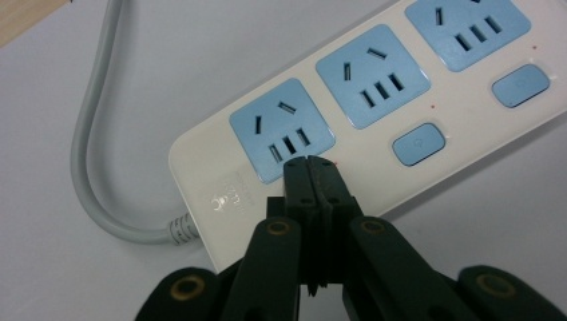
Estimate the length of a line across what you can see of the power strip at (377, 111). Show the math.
Actual size ≈ 7.0 cm
Edges: (336, 39), (422, 191)
Size in the image = √((422 - 336)² + (191 - 39)²) = 175 px
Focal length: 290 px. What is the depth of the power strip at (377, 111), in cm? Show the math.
Distance = focal length · actual size / size in the image = 290 · 7.0 / 175 = 11.6 cm
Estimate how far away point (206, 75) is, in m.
0.164
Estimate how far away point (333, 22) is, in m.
0.156
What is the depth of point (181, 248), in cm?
14.8
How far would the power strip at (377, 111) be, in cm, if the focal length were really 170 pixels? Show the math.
Distance = focal length · actual size / size in the image = 170 · 7.0 / 175 = 6.8 cm
